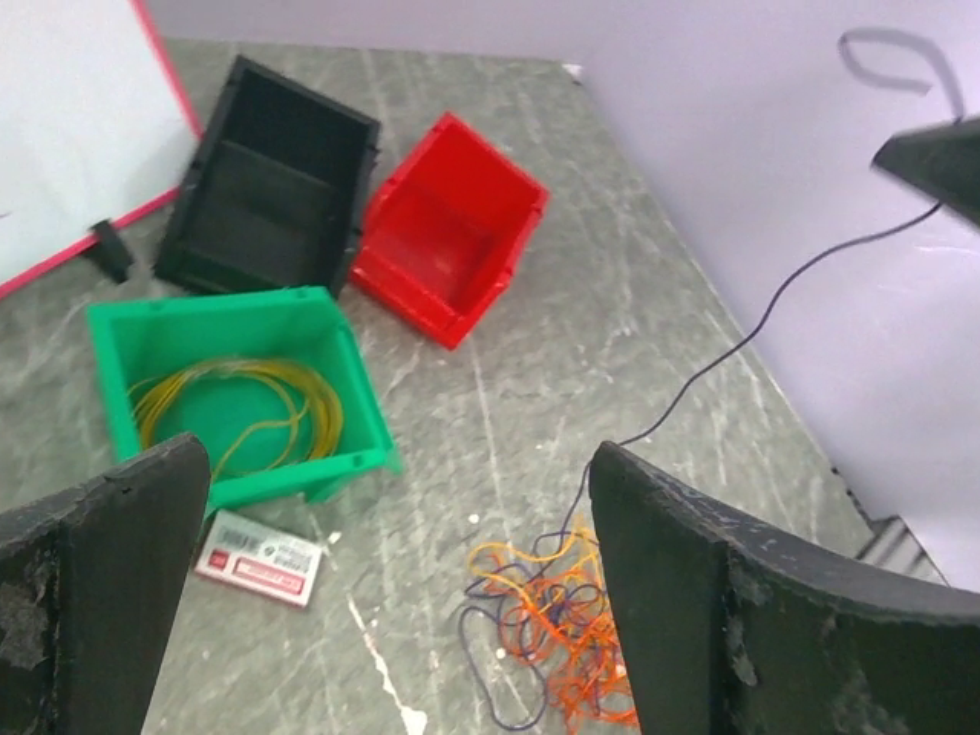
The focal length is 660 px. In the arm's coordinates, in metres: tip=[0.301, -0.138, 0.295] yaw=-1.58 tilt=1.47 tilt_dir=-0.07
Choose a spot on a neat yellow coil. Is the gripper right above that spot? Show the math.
Neat yellow coil: pixel (287, 375)
Going straight down, the gripper lands at: (174, 647)
Gap right in the image ~ 0.036 m
Gap up in the image ~ 0.176 m
Image right, in the arm's axes = (cos(yaw), sin(yaw)) = (cos(-1.58), sin(-1.58)) = (-0.009, -1.000)
Image up, in the arm's axes = (-sin(yaw), cos(yaw)) = (1.000, -0.009)
Move = gap right * image right + gap up * image up = 0.036 * (-0.009, -1.000) + 0.176 * (1.000, -0.009) = (0.176, -0.038) m
Goal = tip + move = (0.301, -0.138) + (0.176, -0.038) = (0.477, -0.176) m
Distance to move = sqrt(0.176**2 + (-0.038)**2) = 0.180 m
Lined up (within 0.02 m)? 0.180 >= 0.02, so no
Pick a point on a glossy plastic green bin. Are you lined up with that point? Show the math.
Glossy plastic green bin: pixel (169, 333)
Going straight down, the gripper lands at: (174, 647)
Gap right in the image ~ -0.045 m
Gap up in the image ~ 0.160 m
Image right, in the arm's axes = (cos(yaw), sin(yaw)) = (cos(-1.58), sin(-1.58)) = (-0.009, -1.000)
Image up, in the arm's axes = (-sin(yaw), cos(yaw)) = (1.000, -0.009)
Move = gap right * image right + gap up * image up = -0.045 * (-0.009, -1.000) + 0.160 * (1.000, -0.009) = (0.160, 0.044) m
Goal = tip + move = (0.301, -0.138) + (0.160, 0.044) = (0.461, -0.094) m
Distance to move = sqrt(0.160**2 + 0.044**2) = 0.166 m
Lined up (within 0.02 m)? 0.166 >= 0.02, so no
